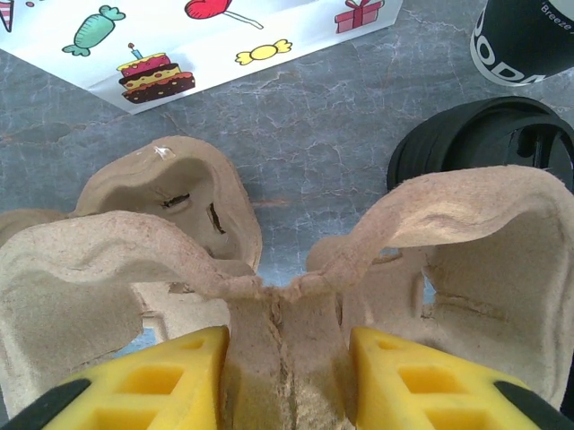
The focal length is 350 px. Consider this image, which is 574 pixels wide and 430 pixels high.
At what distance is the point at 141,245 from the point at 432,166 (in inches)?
6.19

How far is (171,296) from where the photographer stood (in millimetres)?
127

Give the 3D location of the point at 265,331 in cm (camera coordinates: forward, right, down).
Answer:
(7.7, -0.6, 2.6)

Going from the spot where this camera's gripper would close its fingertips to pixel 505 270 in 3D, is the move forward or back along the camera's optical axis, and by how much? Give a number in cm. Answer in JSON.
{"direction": "forward", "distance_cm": 1.9}

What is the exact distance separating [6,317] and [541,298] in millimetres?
164

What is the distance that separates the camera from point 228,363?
0.251ft

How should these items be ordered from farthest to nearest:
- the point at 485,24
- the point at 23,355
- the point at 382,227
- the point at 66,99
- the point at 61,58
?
the point at 66,99, the point at 485,24, the point at 61,58, the point at 23,355, the point at 382,227

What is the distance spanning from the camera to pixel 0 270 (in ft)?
0.311

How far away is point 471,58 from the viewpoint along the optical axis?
0.251 metres

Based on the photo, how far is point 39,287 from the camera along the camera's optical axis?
4.12 inches

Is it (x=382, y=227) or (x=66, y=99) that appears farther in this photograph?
(x=66, y=99)

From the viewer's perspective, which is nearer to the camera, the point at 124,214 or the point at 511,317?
the point at 124,214

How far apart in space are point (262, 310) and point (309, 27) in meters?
0.211

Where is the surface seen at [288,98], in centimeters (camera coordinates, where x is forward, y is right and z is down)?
(26.3, -0.2, -8.6)

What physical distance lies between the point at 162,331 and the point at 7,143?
259mm

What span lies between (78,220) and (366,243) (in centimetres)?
6.9

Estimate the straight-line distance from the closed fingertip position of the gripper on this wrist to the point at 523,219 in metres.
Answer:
0.073

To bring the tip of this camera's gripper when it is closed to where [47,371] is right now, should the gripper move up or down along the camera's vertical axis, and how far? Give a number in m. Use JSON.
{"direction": "down", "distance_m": 0.019}

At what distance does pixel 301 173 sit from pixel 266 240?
0.186ft

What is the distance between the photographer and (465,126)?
182mm

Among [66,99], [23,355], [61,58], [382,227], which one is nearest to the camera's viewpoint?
[382,227]

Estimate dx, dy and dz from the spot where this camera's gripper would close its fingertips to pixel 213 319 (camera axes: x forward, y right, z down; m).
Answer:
(0.032, -0.028, 0.003)

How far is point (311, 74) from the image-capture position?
0.261 meters

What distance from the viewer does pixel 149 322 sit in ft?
0.433

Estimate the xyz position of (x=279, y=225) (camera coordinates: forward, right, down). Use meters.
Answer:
(0.262, -0.008, 0.010)

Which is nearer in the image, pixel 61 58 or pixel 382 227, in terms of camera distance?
pixel 382 227

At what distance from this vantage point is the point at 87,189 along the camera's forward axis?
0.216 m
